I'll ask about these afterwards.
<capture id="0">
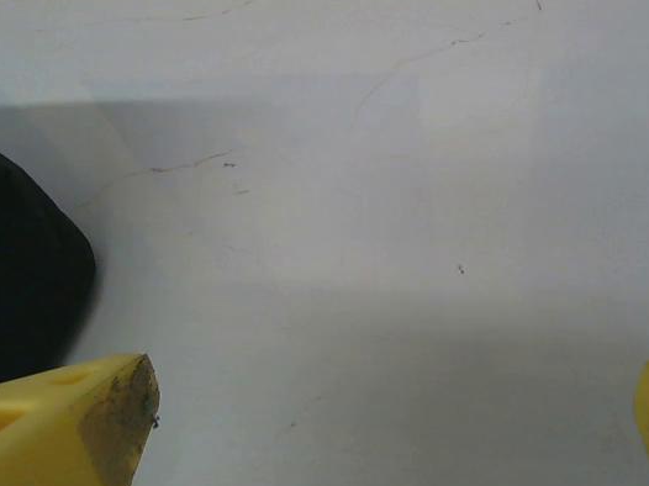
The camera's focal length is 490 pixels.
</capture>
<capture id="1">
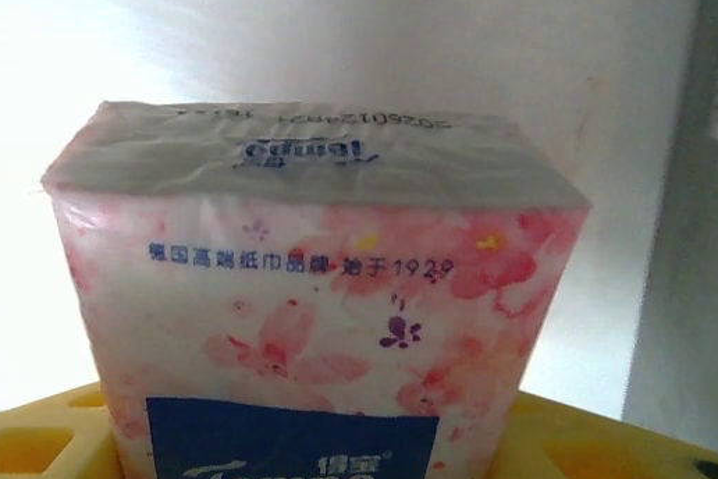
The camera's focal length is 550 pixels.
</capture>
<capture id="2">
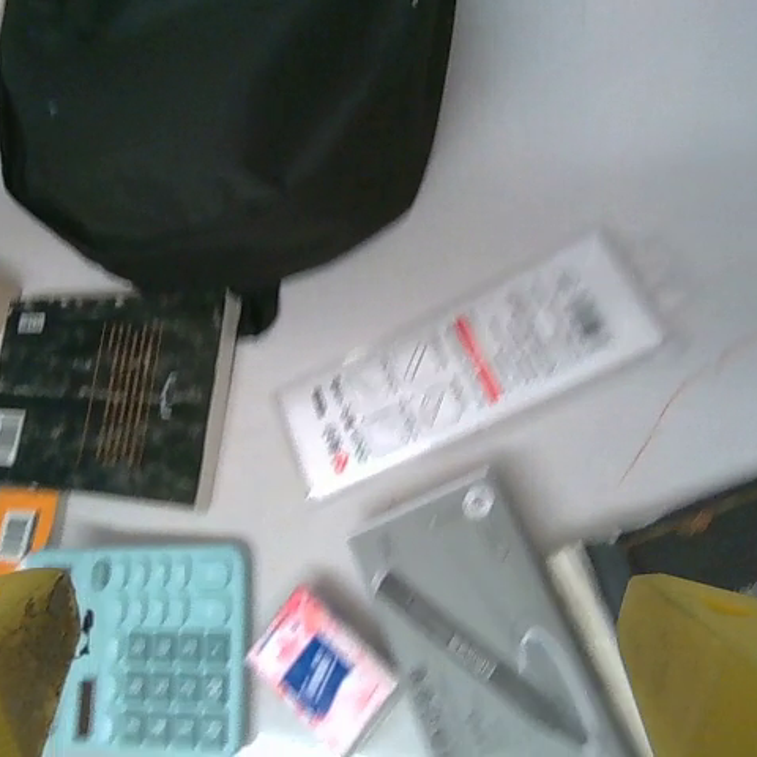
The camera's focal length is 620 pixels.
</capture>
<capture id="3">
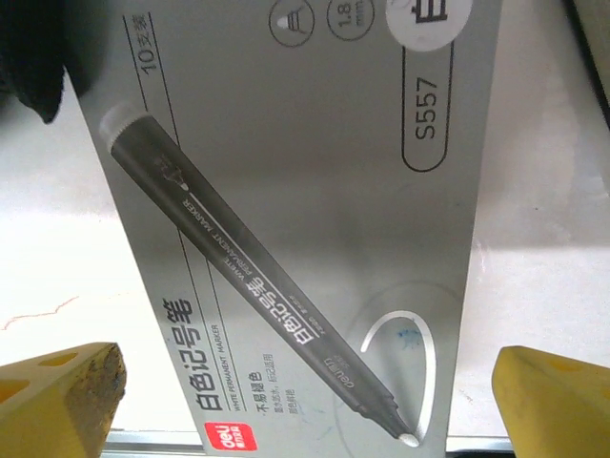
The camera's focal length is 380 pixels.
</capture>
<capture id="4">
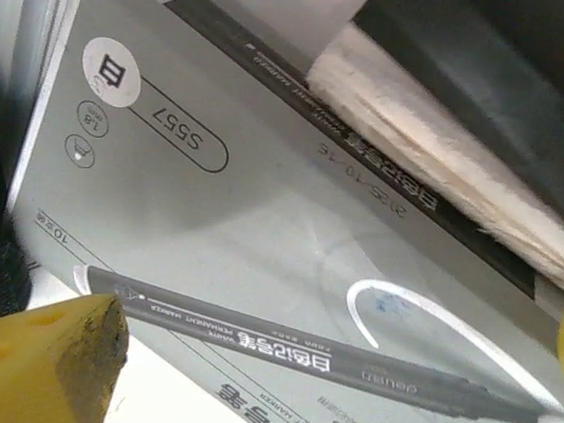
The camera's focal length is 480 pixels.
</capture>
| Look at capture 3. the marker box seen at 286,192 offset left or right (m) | left: 0.005 |
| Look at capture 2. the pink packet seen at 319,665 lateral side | left |
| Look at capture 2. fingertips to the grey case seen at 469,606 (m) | right: 0.060 / down: 0.159 / forward: 0.148 |
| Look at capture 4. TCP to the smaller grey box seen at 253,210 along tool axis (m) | 0.012 |
